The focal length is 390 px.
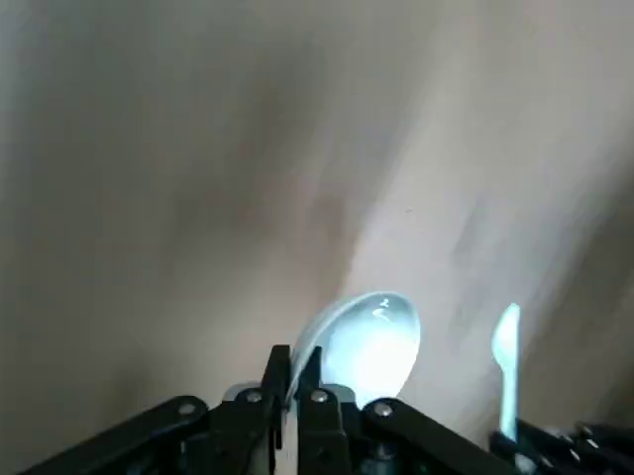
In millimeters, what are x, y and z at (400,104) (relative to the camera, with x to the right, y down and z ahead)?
(67, -114, 315)

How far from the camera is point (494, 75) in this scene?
1.140 ft

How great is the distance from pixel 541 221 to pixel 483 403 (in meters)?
0.28

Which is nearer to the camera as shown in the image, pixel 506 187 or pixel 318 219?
pixel 318 219

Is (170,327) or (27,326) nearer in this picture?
(27,326)

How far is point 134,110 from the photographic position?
233 mm

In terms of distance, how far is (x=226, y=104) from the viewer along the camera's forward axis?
25.6 centimetres

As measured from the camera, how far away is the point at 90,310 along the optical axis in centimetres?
26.4

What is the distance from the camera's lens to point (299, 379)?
124 mm

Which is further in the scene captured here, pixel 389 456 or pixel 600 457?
pixel 600 457

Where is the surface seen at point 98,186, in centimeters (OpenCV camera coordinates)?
(-13.8, -3.5, 23.9)

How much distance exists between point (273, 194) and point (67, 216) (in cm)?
13.6

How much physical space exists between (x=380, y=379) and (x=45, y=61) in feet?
0.80

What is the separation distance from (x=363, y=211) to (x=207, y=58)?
0.17 m

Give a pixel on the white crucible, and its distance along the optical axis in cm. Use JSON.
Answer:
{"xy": [369, 339], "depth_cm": 16.9}

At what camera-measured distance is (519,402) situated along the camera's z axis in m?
0.61

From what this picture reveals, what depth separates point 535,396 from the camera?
24.62 inches

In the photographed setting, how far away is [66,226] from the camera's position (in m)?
0.24
